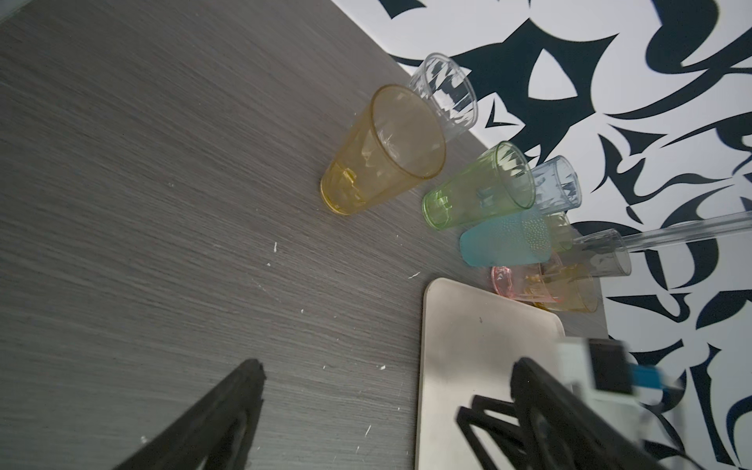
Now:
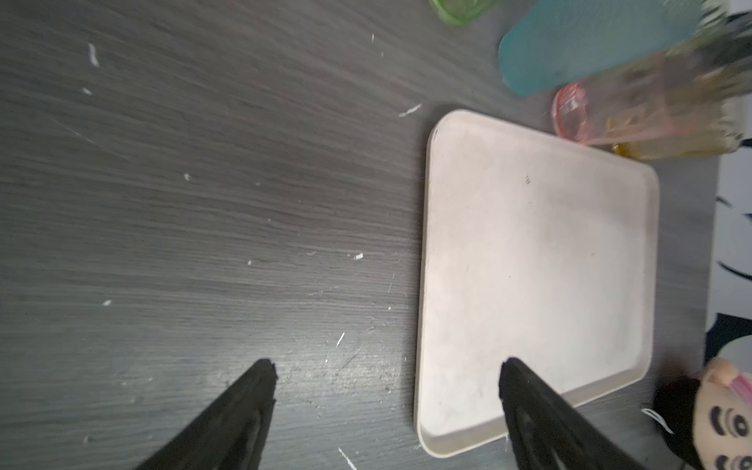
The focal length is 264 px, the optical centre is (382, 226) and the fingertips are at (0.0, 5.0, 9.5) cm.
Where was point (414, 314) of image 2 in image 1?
[413, 415]
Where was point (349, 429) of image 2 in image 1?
out of view
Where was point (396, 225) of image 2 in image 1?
[405, 347]
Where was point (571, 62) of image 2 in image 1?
[498, 256]
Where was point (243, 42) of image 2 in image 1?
[338, 239]
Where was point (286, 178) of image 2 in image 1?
[349, 314]
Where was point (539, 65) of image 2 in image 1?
[482, 256]
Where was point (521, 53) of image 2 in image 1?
[472, 248]
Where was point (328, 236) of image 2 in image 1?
[367, 352]
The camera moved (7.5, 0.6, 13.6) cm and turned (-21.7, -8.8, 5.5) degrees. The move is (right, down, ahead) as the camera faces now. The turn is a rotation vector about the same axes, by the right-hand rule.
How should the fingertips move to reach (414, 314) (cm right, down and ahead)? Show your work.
In image 1: (413, 415)
Lens distortion: small
Without the rotation = (413, 415) rotated by (21.7, 8.8, -5.5) degrees = (458, 290)
Parallax in x = 458 - 414 = 44 px
Pixels from centre = 458 - 382 = 76 px
Depth = (focal length * move right - pixels from centre * move ahead) / parallax = (264 * 7.5 - 76 * 13.6) / 44 = (1980 - 1033.6) / 44 = 946.4 / 44 = 21.5 cm
Right of the camera ≈ 2.6 cm
Down from the camera ≈ 6.8 cm
From the fingertips = (right, down, depth) - fingertips = (2.6, 6.8, 21.5) - (0.0, 5.0, 9.5) = (2.6, 1.8, 12.0) cm
Is that point where the fingertips would close? no
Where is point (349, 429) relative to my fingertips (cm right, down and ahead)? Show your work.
In image 1: out of view, so can't triangulate
Depth ≈ 19.3 cm
Right of the camera ≈ -2.4 cm
Down from the camera ≈ 13.9 cm
From the fingertips = (right, down, depth) - fingertips = (-2.4, 13.9, 19.3) - (0.0, 5.0, 9.5) = (-2.4, 8.9, 9.8) cm
Is that point where the fingertips would close? no
